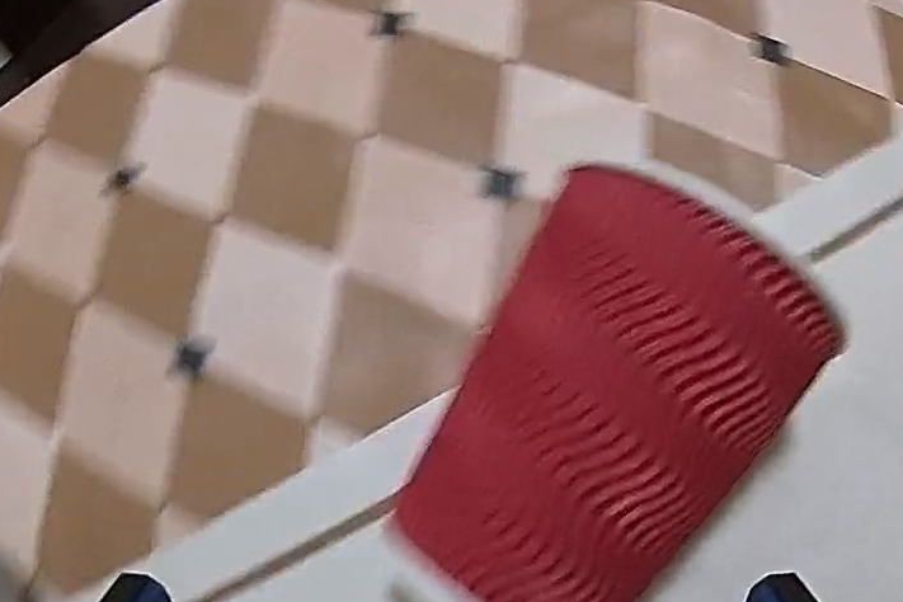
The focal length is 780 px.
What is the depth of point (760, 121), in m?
0.256
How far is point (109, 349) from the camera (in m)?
0.262
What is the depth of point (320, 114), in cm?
27.6
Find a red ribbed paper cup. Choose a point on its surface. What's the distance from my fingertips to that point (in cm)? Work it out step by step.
Where the fingertips would meet: pixel (452, 565), depth ≈ 13.1 cm
Red ribbed paper cup: pixel (649, 346), depth ≈ 16.8 cm
Ahead = object depth - fingertip depth = 16.8 - 13.1 = 3.7 cm
Right of the fingertips ≈ 4.3 cm
Down from the fingertips ≈ -3.8 cm
Distance = √(ahead² + right² + down²) = √(3.7² + 4.3² + (-3.8)²) = 6.8 cm
